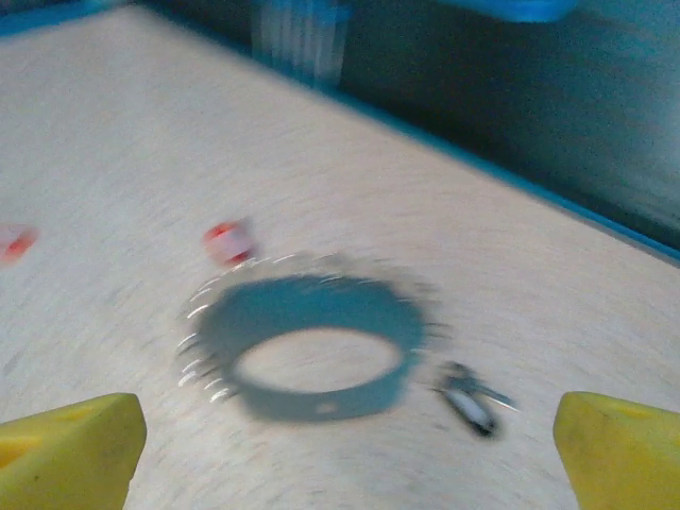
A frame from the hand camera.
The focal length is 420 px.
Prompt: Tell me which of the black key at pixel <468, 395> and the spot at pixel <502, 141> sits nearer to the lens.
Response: the black key at pixel <468, 395>

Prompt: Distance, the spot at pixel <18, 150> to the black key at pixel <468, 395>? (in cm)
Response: 46.9 centimetres

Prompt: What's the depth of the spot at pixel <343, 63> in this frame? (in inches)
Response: 21.4 inches

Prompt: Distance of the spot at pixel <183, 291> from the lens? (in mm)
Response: 320 millimetres

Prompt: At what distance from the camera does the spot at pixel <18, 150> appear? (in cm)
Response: 40.6 centimetres

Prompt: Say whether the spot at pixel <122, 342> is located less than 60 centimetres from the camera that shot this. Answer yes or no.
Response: yes

